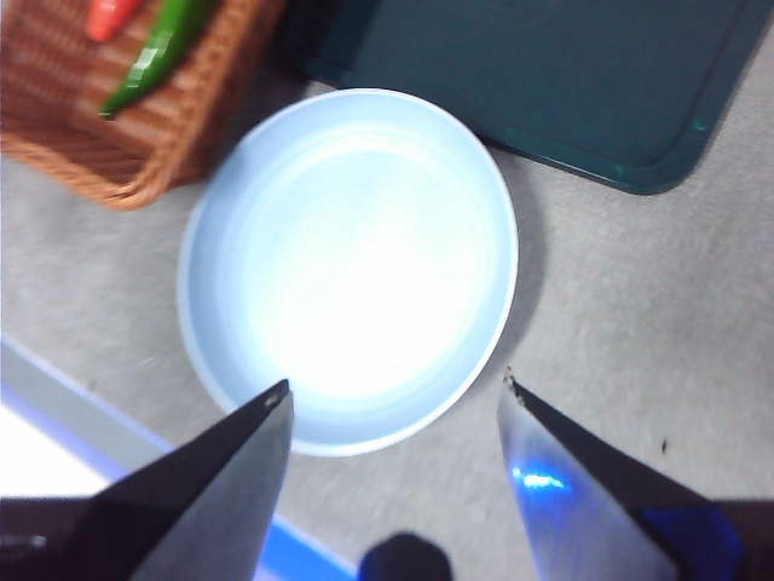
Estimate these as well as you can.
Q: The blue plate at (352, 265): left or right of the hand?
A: Left.
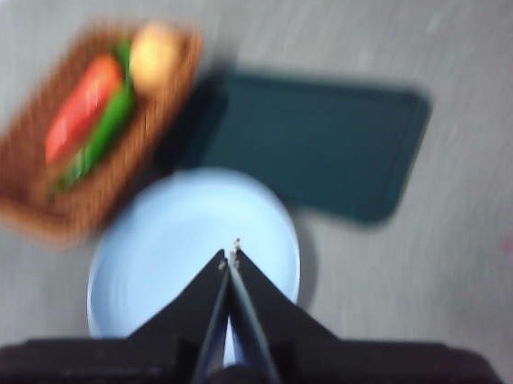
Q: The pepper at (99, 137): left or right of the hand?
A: Left.
